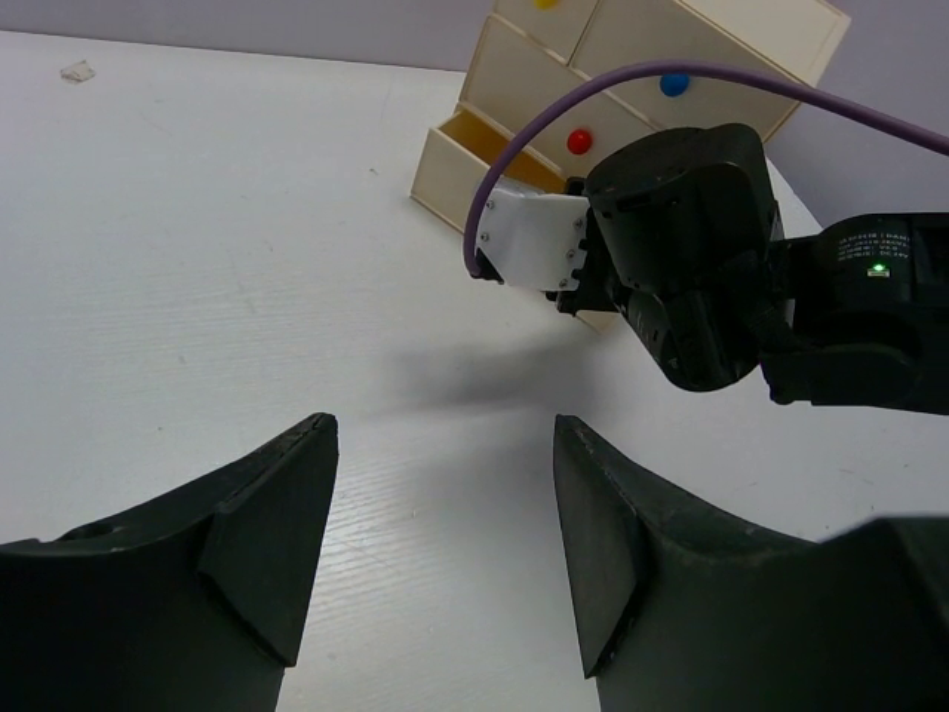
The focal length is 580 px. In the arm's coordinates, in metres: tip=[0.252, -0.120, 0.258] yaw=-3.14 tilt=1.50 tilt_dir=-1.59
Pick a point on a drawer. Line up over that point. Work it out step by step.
Drawer: pixel (515, 80)
Going straight down, the gripper lands at: (320, 620)
Error right in the picture ≈ 0.081 m
Error up in the picture ≈ 0.385 m
Picture right, in the arm's axes = (cos(yaw), sin(yaw)) = (cos(-3.14), sin(-3.14)) = (-1.000, -0.002)
Picture up, in the arm's axes = (-sin(yaw), cos(yaw)) = (0.002, -1.000)
Move = error right × picture right + error up × picture up = 0.081 × (-1.000, -0.002) + 0.385 × (0.002, -1.000) = (-0.080, -0.385) m
New position = tip + move = (0.252, -0.120) + (-0.080, -0.385) = (0.172, -0.505) m
Length of the move = √((-0.080)² + (-0.385)²) = 0.393 m
Already lined up (within 0.02 m)? 0.393 ≥ 0.02, so no
